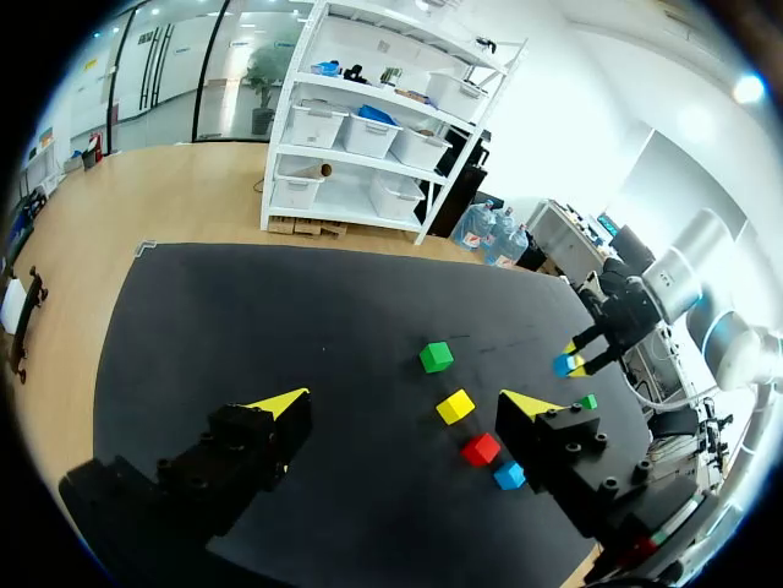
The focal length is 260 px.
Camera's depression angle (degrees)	42 degrees
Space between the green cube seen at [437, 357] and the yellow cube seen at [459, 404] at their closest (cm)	3.9 centimeters
